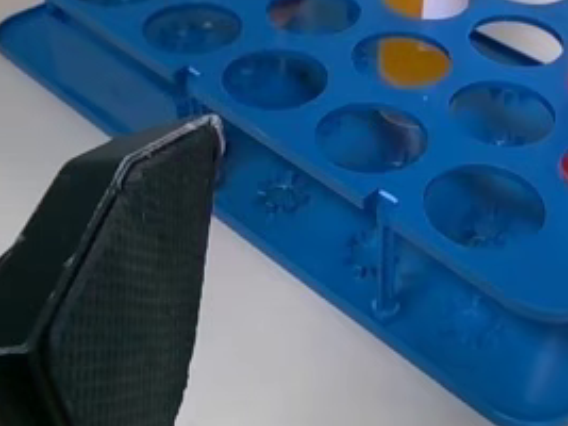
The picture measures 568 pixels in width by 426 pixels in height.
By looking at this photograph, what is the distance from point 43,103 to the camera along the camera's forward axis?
0.960 ft

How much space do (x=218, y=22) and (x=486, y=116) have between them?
0.09 meters

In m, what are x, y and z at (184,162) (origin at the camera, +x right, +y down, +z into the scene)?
(-0.010, -0.005, 0.092)

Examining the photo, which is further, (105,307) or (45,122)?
(45,122)

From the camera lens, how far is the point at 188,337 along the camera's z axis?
9.3cm

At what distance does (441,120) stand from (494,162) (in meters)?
0.02

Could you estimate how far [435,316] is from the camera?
0.704ft

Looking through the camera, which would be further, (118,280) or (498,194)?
(498,194)

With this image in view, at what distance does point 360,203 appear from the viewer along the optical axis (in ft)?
0.62

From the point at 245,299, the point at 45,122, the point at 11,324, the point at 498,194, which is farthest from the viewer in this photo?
the point at 45,122

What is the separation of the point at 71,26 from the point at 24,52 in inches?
2.24

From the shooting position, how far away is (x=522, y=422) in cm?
19.3

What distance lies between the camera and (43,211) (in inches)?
3.00

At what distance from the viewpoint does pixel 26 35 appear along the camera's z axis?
1.034 feet

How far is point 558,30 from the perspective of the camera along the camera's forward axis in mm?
240

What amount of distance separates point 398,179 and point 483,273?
0.106 feet

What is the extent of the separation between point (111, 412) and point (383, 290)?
137mm

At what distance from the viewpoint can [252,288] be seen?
233mm

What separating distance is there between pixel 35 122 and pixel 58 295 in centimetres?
22.9

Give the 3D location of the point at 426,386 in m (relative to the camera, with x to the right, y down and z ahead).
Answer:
(0.036, 0.042, 0.208)

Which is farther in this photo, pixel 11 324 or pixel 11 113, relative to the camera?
pixel 11 113

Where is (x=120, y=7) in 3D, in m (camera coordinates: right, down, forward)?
(-0.047, -0.060, 0.250)

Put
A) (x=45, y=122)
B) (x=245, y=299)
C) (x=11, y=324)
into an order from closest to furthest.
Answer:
1. (x=11, y=324)
2. (x=245, y=299)
3. (x=45, y=122)
